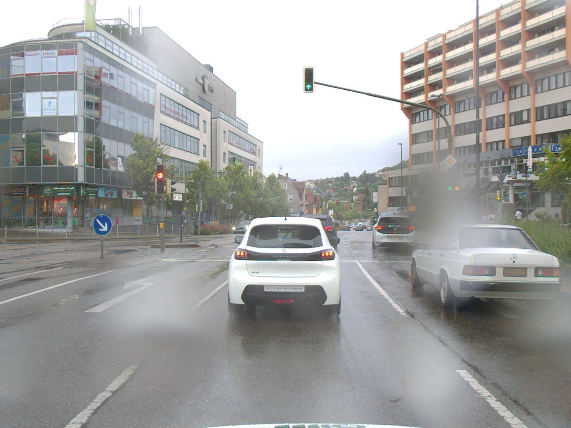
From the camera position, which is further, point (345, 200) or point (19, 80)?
point (19, 80)

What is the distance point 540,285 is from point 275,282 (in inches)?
153

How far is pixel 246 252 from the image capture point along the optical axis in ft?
26.4

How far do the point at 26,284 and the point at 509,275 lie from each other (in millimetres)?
9149

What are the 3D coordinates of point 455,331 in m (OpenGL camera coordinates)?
(2.28, -1.50, -7.74)

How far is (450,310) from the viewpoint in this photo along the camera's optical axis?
351 inches

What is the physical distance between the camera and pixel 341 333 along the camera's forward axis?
7906 millimetres

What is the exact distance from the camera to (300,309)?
27.0 feet

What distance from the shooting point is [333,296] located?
798 cm

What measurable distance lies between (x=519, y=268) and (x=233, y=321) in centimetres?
413

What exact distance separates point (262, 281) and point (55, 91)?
162 feet

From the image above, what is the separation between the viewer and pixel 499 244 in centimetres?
868

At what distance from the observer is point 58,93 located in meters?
51.4

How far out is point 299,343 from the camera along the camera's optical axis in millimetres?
7783

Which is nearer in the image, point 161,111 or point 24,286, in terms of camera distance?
point 24,286

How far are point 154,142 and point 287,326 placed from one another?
173 feet

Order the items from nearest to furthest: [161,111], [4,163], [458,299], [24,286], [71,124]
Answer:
[458,299] → [24,286] → [71,124] → [4,163] → [161,111]

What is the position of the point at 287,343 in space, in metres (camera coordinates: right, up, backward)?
(0.03, -1.68, -7.87)

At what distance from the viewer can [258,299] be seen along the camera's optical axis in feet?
25.9

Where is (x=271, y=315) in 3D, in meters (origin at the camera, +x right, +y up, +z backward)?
(-0.20, -1.31, -7.87)

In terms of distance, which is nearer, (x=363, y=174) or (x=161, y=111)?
(x=363, y=174)

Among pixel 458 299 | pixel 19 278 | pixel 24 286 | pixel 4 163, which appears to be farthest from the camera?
pixel 4 163

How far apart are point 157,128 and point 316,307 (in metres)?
64.2
